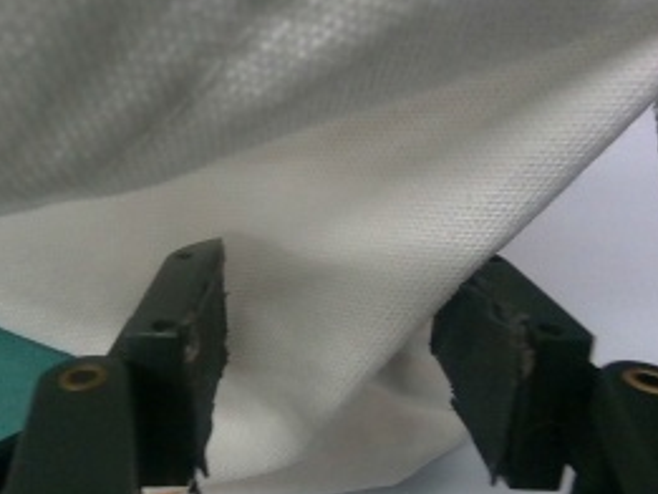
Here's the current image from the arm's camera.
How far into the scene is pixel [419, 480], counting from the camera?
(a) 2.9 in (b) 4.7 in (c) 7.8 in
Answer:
(c)
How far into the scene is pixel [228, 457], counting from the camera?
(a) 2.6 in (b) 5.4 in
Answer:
(b)
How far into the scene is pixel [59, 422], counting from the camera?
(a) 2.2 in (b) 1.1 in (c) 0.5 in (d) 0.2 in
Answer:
(a)
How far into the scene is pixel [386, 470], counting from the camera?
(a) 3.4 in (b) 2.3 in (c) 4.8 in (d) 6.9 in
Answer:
(d)
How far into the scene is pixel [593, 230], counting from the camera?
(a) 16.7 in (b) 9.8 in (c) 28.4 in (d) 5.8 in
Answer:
(b)
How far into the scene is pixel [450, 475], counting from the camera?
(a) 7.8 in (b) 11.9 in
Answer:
(a)
